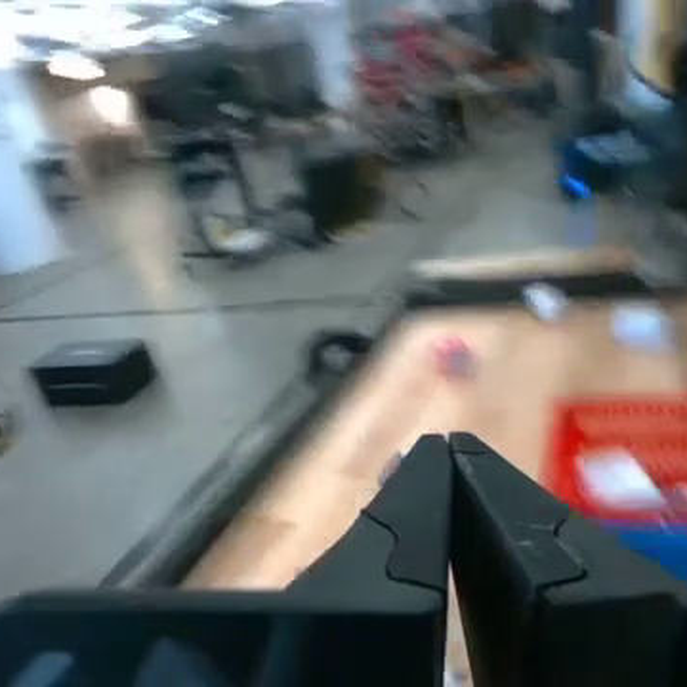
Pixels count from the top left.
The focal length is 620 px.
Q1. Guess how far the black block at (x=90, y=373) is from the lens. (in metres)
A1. 2.76 metres

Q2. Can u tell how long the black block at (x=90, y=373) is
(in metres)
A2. 0.56 metres

